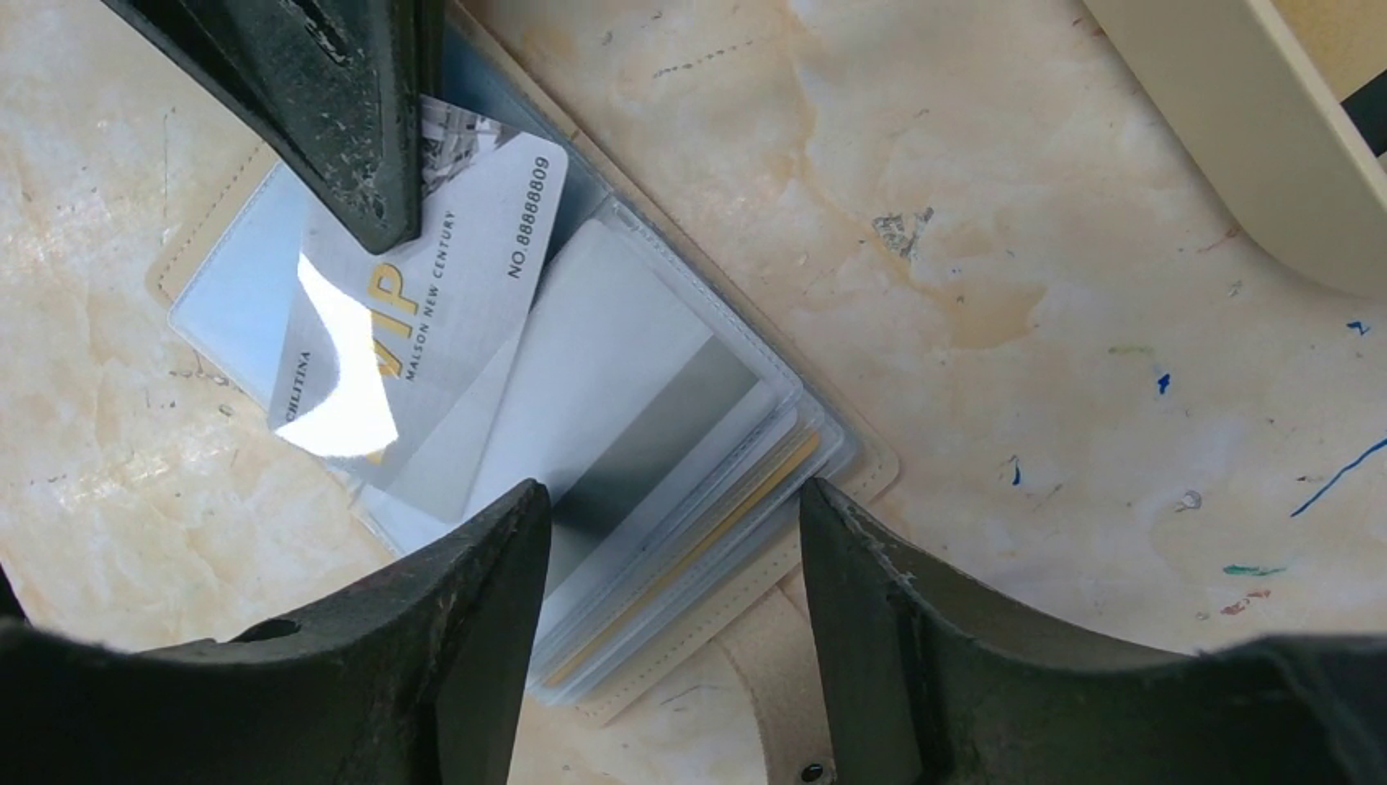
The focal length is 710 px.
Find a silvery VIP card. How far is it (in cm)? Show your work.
Position in the image: (411, 314)
Endpoints: (298, 261), (517, 334)
Size in the image = √((517 - 298)² + (334 - 261)²) = 231 px
Physical size ≈ 5.1 cm
Distance from the camera = focal length · physical size / size in the image = 710 · 5.1 / 231 = 15.7 cm
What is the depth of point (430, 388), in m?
0.154
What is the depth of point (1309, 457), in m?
0.141
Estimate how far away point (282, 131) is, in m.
0.132
